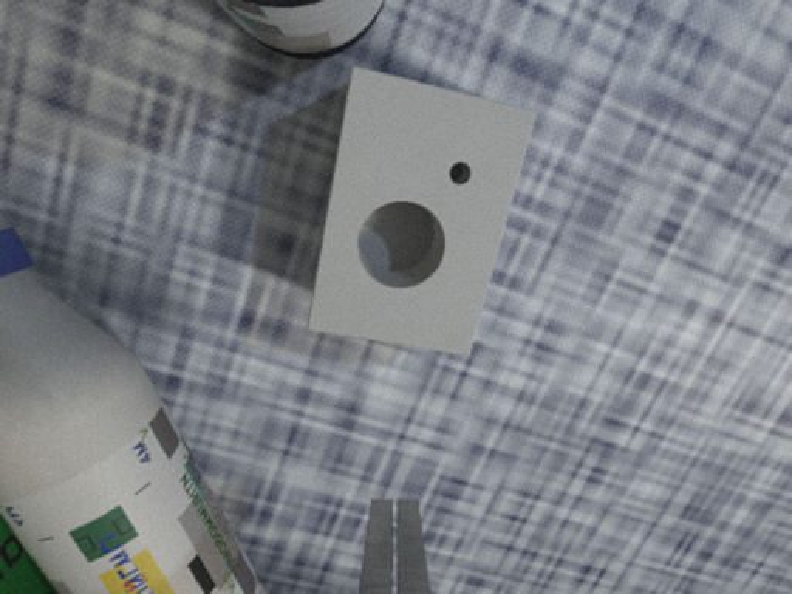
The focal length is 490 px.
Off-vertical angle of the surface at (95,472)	55 degrees
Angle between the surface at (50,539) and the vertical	83 degrees
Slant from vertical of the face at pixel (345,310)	90 degrees
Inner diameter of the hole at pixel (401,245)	2.8cm
